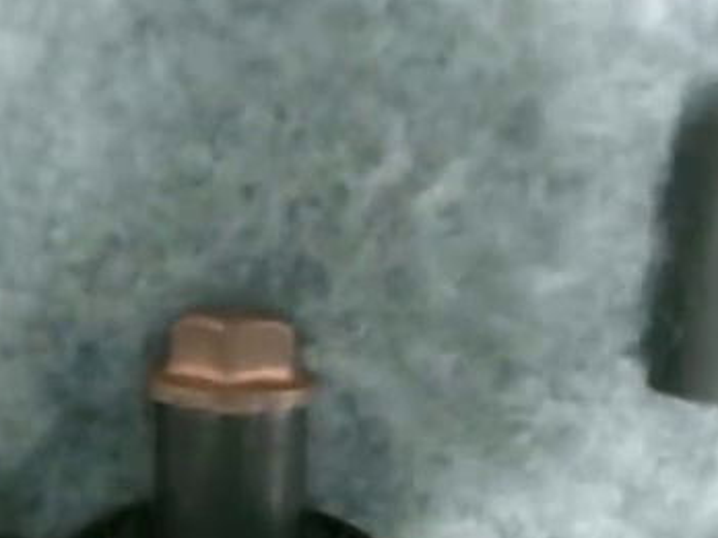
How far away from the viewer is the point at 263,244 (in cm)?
11.0

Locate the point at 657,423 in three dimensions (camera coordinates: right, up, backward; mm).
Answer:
(38, -20, -123)

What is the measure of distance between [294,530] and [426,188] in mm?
43

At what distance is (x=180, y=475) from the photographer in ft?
0.34

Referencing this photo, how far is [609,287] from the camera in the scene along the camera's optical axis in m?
0.12

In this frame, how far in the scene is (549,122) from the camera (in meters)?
0.12

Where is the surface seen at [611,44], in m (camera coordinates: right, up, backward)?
(0.029, 0.026, -0.116)

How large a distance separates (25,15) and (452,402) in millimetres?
67

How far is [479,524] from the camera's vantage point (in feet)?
0.39

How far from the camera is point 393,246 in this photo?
113 millimetres

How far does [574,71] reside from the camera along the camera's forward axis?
0.378ft

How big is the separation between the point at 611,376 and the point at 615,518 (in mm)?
19

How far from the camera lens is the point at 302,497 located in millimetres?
107

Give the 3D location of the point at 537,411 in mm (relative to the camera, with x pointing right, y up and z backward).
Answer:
(23, -18, -120)

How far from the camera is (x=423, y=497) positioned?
0.388 ft

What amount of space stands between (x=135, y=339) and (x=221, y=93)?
0.03 metres

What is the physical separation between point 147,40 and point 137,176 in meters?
0.01
